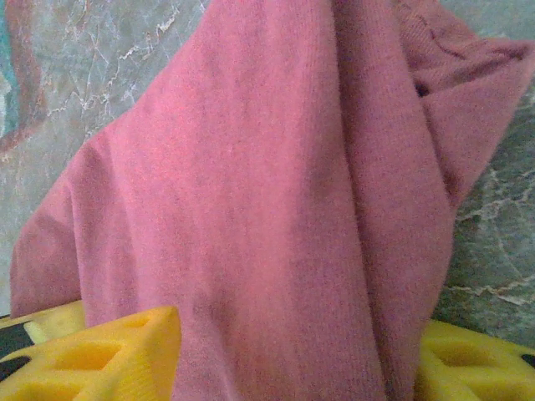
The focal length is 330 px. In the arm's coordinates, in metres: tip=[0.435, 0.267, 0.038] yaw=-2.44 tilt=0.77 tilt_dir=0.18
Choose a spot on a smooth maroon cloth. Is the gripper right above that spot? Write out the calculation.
Smooth maroon cloth: at (209, 177)
Going straight down, the gripper lands at: (280, 316)
Offset right in the image ≈ -0.033 m
Offset up in the image ≈ 0.040 m
Image right, in the arm's axes = (cos(yaw), sin(yaw)) = (cos(-2.44), sin(-2.44)) = (-0.764, -0.645)
Image up, in the arm's axes = (-sin(yaw), cos(yaw)) = (0.645, -0.764)
Move = offset right × image right + offset up × image up = -0.033 × (-0.764, -0.645) + 0.040 × (0.645, -0.764) = (0.051, -0.009) m
Goal = tip + move = (0.435, 0.267) + (0.051, -0.009) = (0.486, 0.258) m
Length of the move = √(0.051² + (-0.009)²) = 0.052 m
Lined up (within 0.02 m)? 0.052 ≥ 0.02, so no
